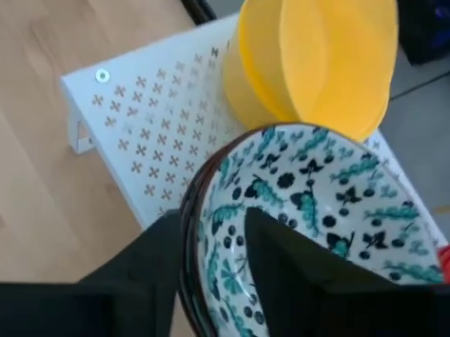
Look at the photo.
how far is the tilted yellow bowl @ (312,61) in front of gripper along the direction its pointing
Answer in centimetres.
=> 14.8
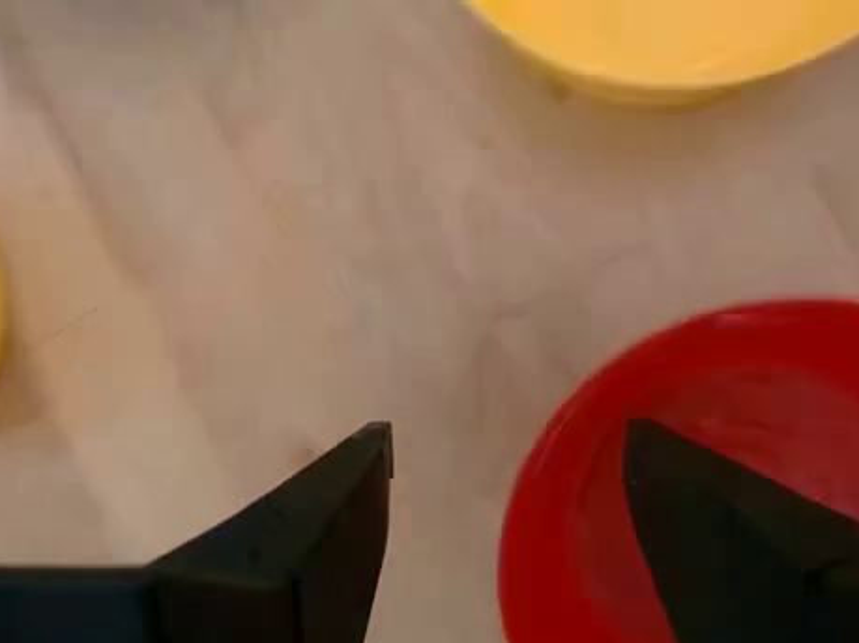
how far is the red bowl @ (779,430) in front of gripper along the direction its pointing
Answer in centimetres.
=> 3.2
